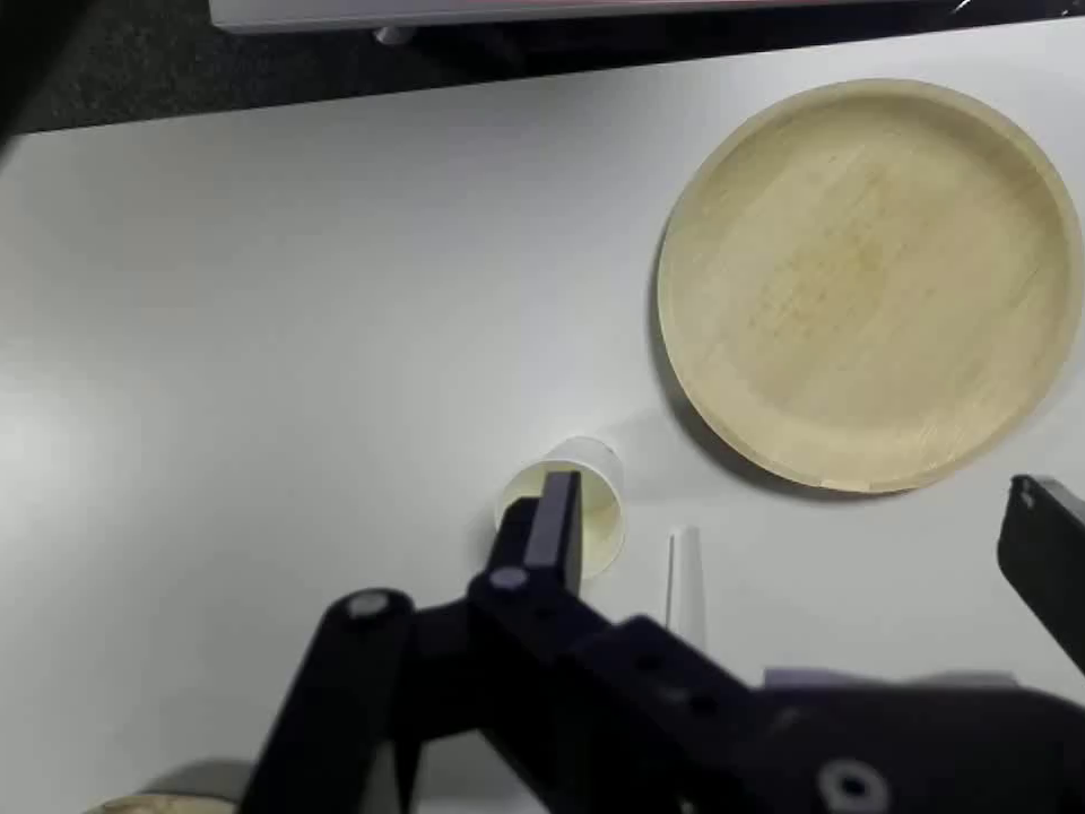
the pale plate width estimate ... 25 centimetres
